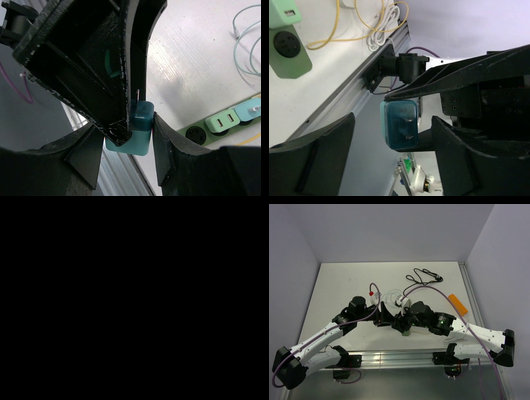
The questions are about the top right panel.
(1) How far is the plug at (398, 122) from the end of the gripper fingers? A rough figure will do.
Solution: 2 centimetres
